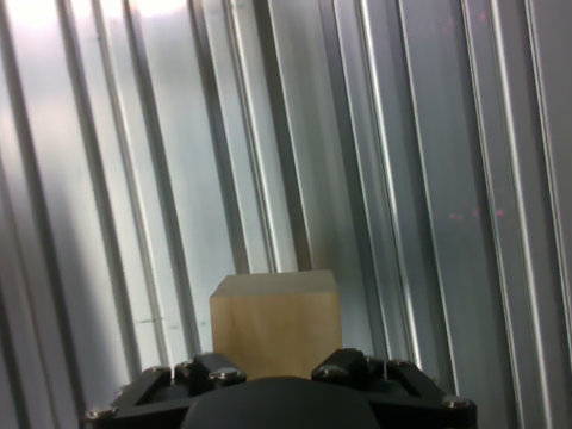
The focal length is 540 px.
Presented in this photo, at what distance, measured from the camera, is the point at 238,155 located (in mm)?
342

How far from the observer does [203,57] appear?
0.336m

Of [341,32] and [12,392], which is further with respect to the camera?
[12,392]

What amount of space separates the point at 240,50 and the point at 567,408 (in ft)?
1.031

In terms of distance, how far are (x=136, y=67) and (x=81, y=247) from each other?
11.9cm

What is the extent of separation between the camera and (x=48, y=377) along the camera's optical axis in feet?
1.166

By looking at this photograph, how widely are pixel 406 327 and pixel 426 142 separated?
12.0cm

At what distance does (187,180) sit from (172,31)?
0.304 feet

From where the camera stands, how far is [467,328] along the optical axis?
0.352 metres

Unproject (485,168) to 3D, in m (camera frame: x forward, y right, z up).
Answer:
(0.342, 0.127, 0.029)

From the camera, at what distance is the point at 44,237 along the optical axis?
1.138 ft

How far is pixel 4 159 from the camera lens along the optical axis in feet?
1.122

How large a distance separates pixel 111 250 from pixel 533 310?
27.5 cm

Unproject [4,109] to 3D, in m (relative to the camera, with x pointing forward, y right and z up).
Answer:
(0.339, -0.176, 0.066)

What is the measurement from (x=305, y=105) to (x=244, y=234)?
3.56 inches

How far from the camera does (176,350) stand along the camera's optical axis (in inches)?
13.91

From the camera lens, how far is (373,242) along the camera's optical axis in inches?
13.64

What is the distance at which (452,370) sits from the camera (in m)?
0.355

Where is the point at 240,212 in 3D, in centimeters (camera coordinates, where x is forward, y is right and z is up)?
(34.5, -2.9, 0.1)
